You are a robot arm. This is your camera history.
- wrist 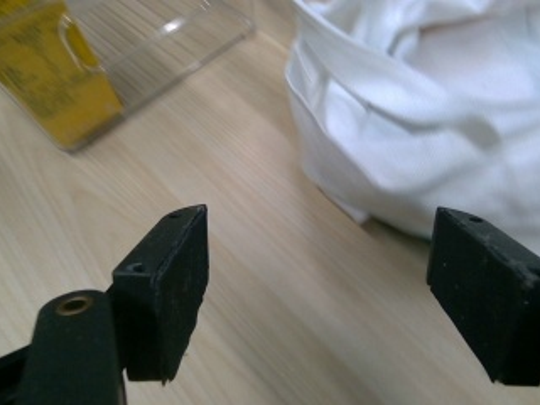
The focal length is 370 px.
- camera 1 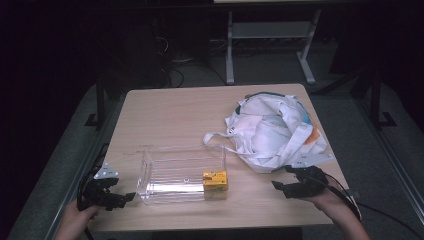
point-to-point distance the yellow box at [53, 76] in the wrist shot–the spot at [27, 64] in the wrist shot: 12 millimetres.
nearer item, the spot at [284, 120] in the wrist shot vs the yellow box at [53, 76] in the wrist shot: The yellow box at [53, 76] in the wrist shot.
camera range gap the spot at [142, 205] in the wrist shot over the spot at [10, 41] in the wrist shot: 42 millimetres.
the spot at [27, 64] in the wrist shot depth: 163 millimetres.
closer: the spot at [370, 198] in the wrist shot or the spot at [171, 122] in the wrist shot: The spot at [370, 198] in the wrist shot.
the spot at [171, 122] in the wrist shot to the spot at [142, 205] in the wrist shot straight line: 56 millimetres.
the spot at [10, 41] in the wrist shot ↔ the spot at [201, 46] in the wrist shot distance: 122 millimetres.
